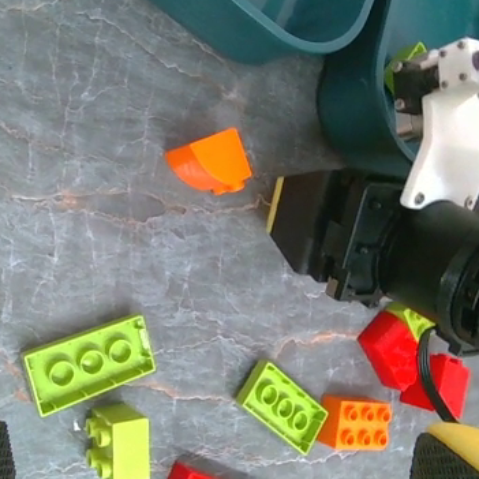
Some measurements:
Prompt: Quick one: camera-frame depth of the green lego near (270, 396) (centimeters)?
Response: Estimated at 33.5 centimeters.

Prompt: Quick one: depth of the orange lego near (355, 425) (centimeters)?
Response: Estimated at 35.8 centimeters.

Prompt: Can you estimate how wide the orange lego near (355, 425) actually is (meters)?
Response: 0.032 meters

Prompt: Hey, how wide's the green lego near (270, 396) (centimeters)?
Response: That'd be about 3.2 centimeters.

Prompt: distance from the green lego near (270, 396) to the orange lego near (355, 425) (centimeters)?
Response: Around 6.9 centimeters, point to point.

